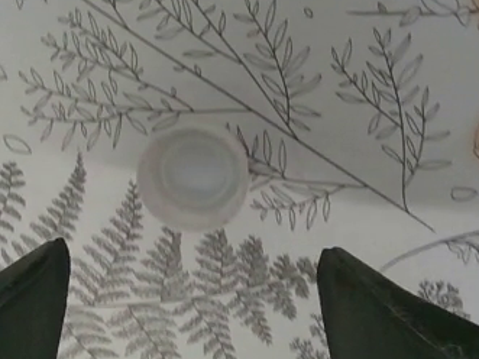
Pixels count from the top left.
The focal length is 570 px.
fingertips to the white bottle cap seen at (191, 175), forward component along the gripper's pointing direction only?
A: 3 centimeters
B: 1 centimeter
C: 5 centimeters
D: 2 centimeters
A
